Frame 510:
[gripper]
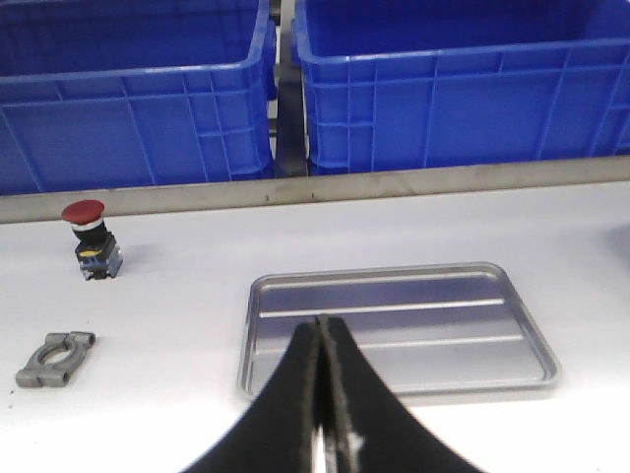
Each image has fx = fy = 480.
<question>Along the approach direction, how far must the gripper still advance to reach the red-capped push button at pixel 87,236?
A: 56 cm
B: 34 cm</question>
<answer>B</answer>
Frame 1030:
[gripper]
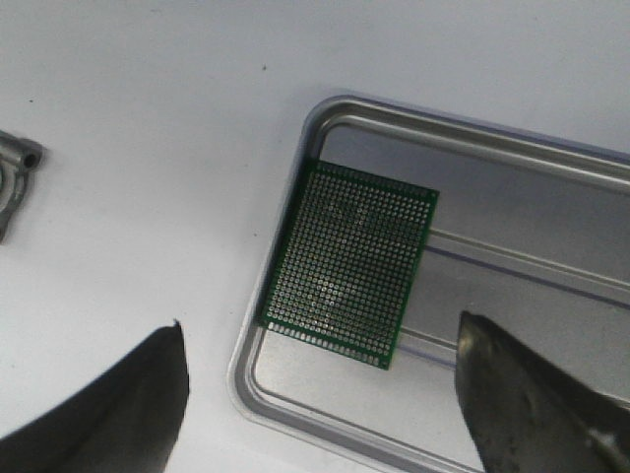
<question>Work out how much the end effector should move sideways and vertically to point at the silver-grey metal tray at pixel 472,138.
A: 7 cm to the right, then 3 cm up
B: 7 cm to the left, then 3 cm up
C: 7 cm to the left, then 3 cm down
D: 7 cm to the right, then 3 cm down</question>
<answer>A</answer>
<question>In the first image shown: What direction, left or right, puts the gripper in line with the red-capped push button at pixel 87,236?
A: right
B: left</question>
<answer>B</answer>
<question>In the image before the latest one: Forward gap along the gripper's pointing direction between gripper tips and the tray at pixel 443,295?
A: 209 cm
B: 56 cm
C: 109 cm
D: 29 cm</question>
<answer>D</answer>
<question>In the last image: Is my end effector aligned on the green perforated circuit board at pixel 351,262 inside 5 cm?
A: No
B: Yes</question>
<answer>B</answer>
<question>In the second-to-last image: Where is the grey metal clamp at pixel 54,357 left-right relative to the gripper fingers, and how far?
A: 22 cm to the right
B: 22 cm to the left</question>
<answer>B</answer>
